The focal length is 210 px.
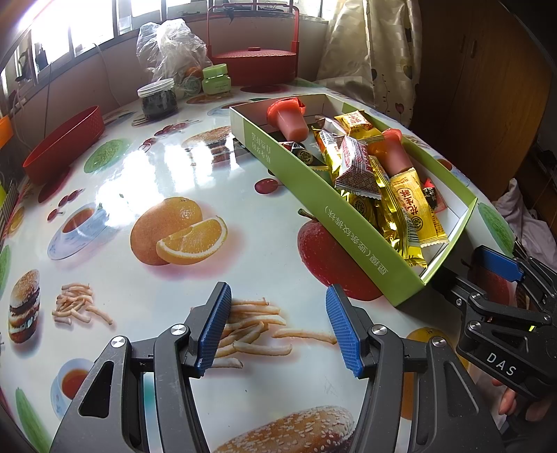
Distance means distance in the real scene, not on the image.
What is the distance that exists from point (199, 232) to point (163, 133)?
201 mm

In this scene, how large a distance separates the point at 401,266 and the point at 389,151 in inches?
5.32

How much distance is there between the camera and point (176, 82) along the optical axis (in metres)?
0.323

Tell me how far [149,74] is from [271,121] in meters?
0.360

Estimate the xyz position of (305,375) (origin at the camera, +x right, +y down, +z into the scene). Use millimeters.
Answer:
(16, 77, 98)

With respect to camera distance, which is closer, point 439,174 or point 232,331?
point 232,331

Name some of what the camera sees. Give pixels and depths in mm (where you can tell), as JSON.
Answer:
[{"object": "green jar", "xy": [217, 81], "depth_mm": 318}, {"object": "dark jar", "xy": [157, 98], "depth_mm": 274}, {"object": "red bowl", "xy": [66, 143]}, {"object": "plastic bag", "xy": [171, 45]}, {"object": "red lidded basket", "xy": [254, 63], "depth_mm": 351}]

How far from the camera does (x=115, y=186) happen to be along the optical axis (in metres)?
0.184

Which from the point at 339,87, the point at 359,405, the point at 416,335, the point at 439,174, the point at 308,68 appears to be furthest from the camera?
the point at 308,68

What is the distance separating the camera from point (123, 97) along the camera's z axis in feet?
1.270

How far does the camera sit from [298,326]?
4.55 inches

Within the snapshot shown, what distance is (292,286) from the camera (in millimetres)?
130

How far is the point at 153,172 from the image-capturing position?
195 millimetres

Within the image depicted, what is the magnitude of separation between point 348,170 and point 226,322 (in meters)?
0.120

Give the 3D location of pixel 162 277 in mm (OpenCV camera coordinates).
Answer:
(-78, 29, 129)

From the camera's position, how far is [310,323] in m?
0.116

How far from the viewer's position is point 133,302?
0.116 m

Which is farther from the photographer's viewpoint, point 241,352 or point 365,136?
point 365,136
